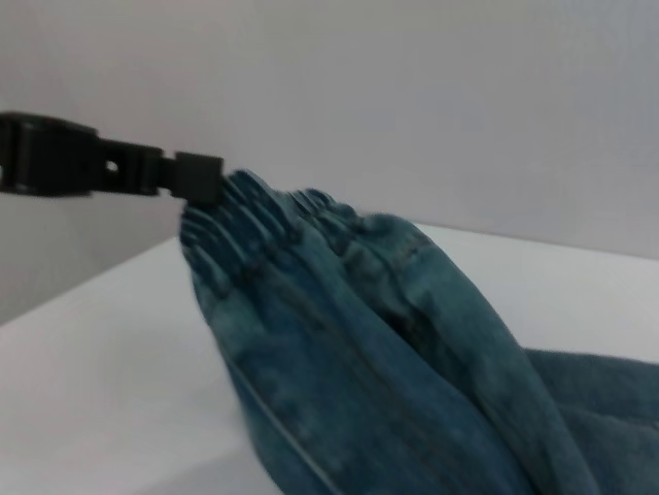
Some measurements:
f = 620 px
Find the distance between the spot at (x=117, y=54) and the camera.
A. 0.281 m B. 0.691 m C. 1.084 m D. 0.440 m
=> B
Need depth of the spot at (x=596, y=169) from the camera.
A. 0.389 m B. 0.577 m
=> A
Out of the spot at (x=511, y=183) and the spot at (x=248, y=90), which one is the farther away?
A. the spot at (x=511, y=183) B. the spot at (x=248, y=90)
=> B
